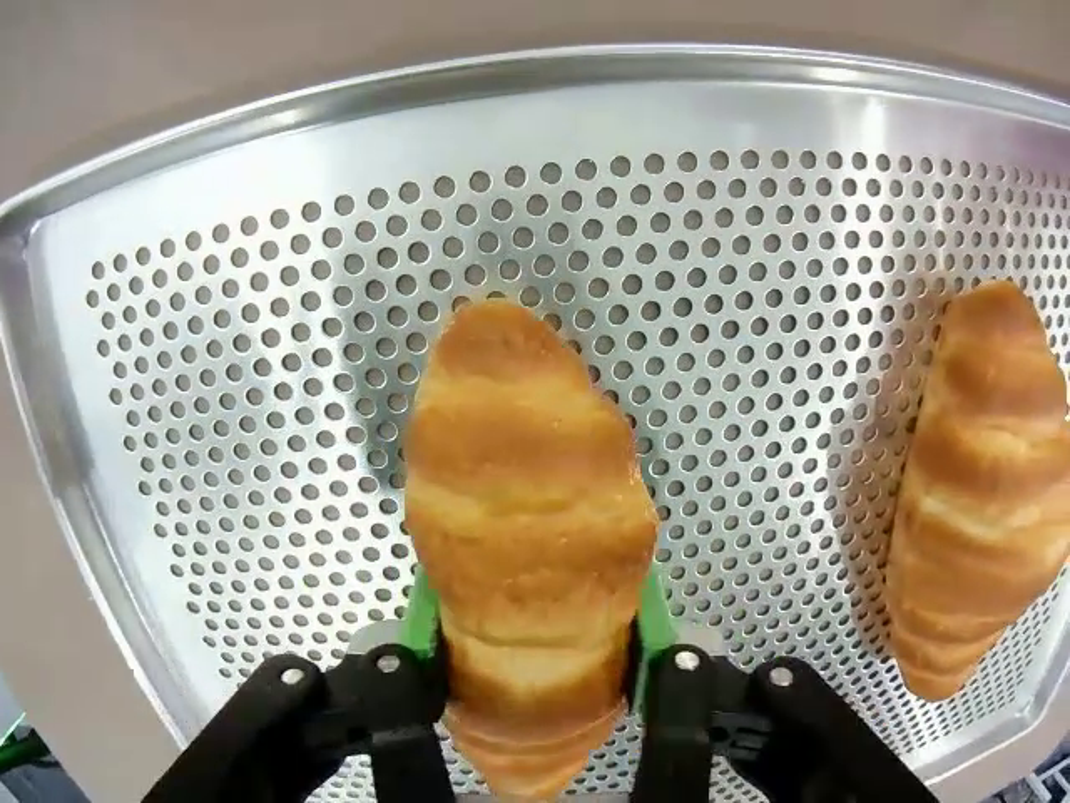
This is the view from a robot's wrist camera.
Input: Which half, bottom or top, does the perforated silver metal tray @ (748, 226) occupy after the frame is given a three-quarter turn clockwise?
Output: top
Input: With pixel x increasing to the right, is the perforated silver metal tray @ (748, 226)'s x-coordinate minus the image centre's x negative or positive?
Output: positive
